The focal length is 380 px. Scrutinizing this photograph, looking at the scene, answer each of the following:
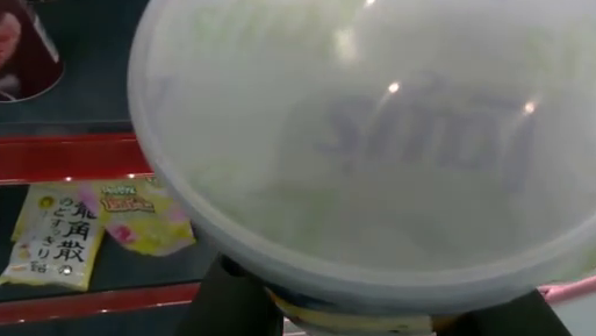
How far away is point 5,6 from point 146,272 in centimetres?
49.5

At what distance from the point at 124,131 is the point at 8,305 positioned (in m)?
0.509

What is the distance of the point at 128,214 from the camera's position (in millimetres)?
589

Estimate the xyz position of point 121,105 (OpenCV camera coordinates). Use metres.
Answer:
(-0.140, -0.050, 0.312)

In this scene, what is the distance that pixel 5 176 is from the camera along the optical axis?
0.304 m

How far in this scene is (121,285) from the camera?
25.19 inches

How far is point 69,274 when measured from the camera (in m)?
0.624

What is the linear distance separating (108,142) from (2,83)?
0.076 m

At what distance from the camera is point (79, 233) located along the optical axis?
65.4cm

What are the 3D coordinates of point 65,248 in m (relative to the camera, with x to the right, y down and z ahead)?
(-0.379, 0.132, 0.639)

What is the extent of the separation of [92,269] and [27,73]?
45.6cm

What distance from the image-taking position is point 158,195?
55.4cm

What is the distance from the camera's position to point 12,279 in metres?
0.617

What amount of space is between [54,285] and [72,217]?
0.110 metres

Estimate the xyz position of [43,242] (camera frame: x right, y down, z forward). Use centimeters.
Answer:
(-41.3, 12.2, 63.8)

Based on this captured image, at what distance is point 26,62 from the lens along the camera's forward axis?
278 millimetres

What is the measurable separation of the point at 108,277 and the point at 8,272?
0.467 feet

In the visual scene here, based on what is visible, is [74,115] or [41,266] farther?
[41,266]

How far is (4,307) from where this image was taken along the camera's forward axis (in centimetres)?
61.5
